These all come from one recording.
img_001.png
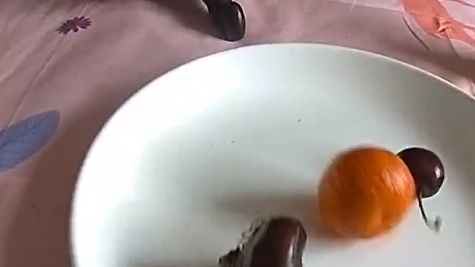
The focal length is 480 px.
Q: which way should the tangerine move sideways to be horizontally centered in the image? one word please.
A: Left
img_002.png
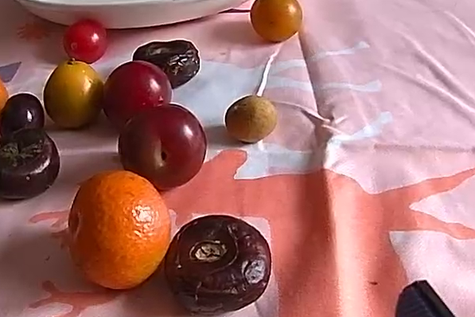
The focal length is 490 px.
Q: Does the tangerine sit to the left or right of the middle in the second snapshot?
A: Left
